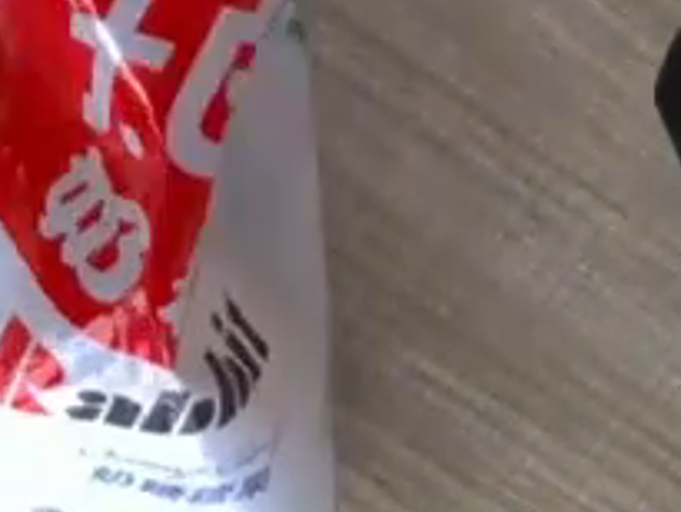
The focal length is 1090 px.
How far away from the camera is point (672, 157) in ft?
0.582

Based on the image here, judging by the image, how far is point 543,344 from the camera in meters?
0.183

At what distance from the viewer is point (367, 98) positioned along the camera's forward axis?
0.168m

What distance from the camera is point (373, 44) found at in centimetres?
16.6

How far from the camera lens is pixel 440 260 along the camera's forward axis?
17.7cm

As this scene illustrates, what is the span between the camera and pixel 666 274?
18.2 cm

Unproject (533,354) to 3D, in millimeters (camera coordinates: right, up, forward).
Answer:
(29, -15, 183)

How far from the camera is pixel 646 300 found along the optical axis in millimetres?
183

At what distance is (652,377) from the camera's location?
0.611 ft

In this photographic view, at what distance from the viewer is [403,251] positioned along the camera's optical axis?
0.176m

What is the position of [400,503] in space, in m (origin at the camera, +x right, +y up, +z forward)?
(0.008, -0.040, 0.187)

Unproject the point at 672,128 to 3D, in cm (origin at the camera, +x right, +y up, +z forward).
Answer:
(3.6, 1.5, 13.0)
